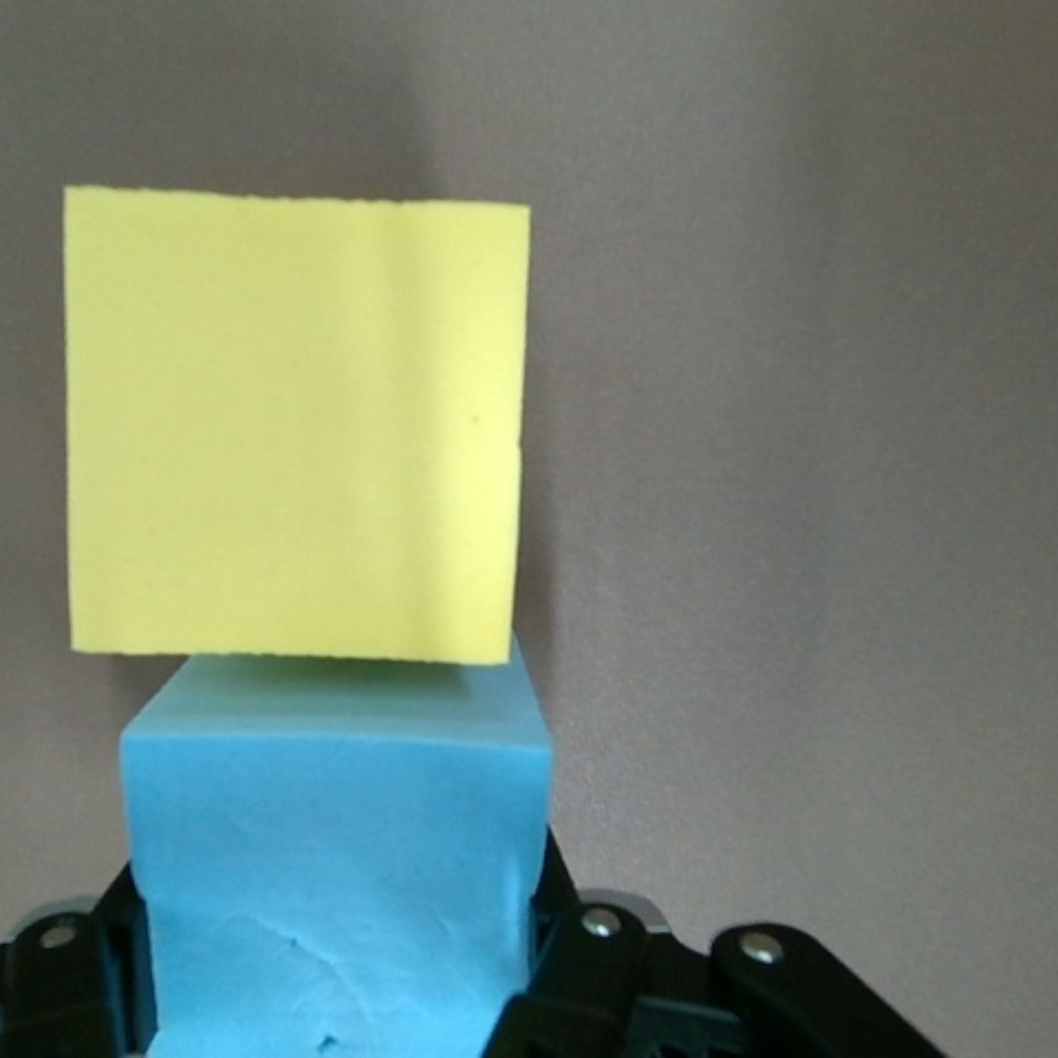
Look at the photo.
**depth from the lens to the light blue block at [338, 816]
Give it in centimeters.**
11.9cm

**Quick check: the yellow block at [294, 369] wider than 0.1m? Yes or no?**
no

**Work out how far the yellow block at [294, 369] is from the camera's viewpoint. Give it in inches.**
4.4in

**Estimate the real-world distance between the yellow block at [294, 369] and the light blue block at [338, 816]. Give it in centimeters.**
6.2cm

